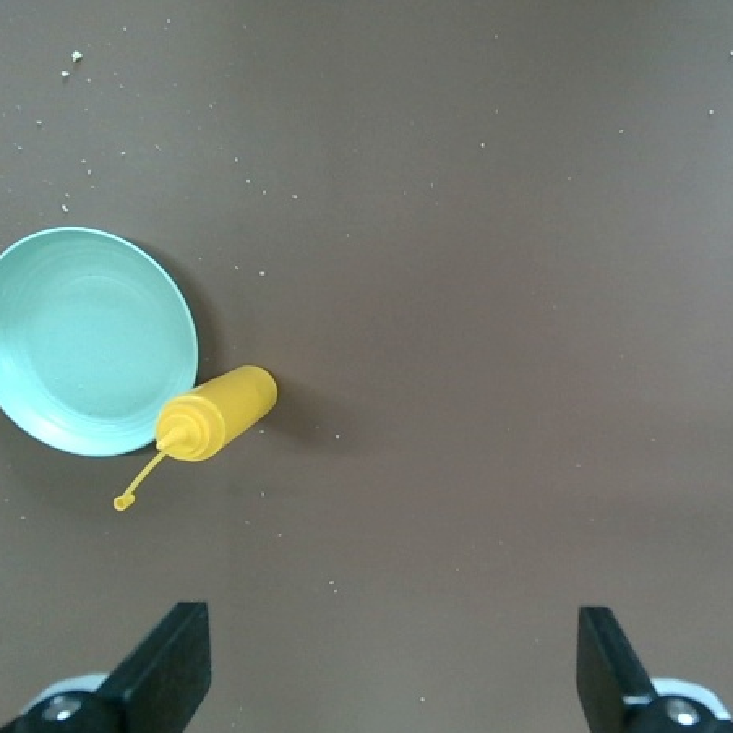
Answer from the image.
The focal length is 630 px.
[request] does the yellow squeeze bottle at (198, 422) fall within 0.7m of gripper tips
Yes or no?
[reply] Yes
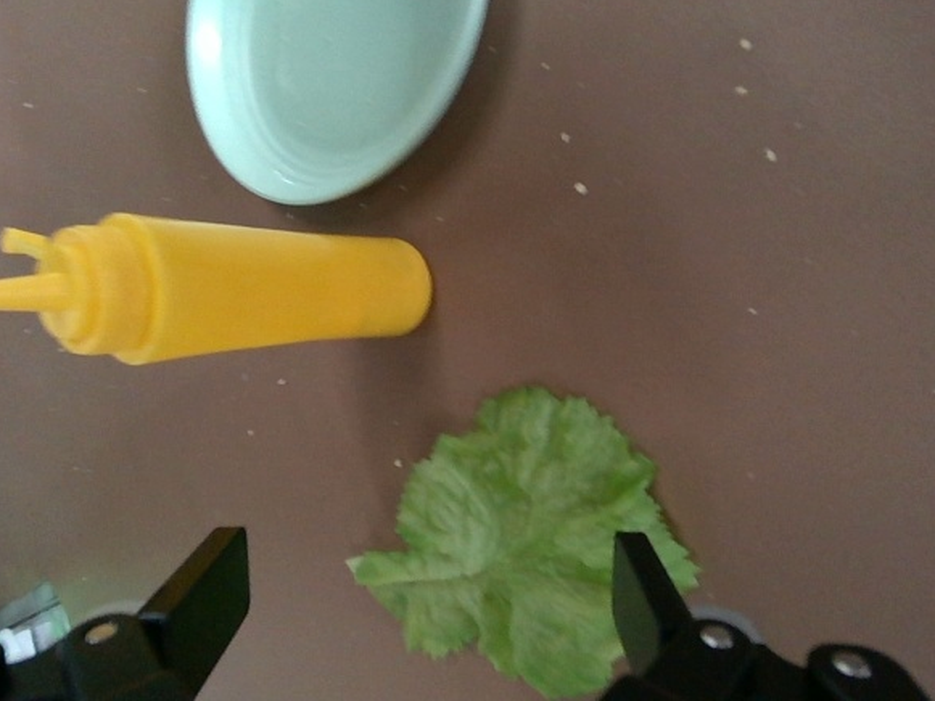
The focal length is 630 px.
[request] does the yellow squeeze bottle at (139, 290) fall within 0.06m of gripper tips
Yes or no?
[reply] No
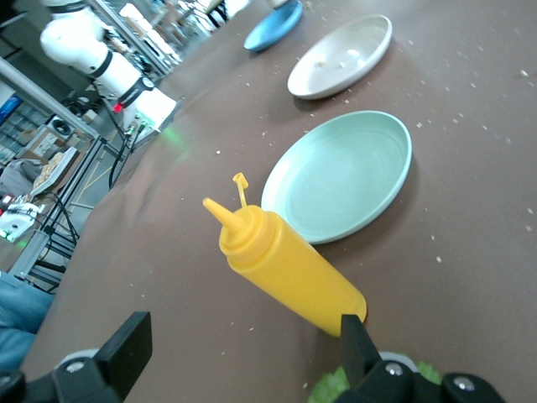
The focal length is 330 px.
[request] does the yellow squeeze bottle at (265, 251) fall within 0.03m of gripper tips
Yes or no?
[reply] No
